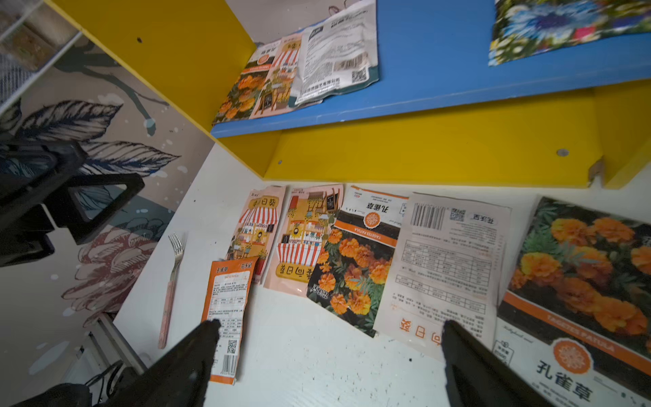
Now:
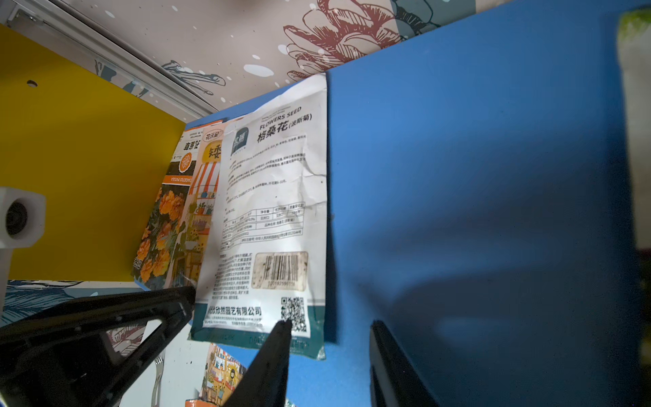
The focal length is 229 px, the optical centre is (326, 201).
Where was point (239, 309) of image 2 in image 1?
[325, 83]
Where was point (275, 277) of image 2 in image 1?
[347, 66]
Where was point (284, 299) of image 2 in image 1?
[353, 72]
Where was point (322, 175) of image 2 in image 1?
[374, 30]
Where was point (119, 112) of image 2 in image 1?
[225, 19]
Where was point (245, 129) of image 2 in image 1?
[320, 27]
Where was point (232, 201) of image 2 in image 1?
[313, 53]
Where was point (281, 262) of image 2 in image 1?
[351, 61]
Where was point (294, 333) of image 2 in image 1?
[358, 82]
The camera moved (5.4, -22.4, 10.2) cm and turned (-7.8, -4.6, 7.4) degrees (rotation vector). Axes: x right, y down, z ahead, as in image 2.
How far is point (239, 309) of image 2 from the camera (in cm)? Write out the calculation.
Same point in image 1: (325, 83)
Lens distortion: small, but non-square pixels can throw off triangulation
Depth ≈ 14.1 cm
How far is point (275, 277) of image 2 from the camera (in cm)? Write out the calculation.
Same point in image 1: (347, 66)
Lens distortion: small, but non-square pixels can throw off triangulation
Depth ≈ 13.5 cm
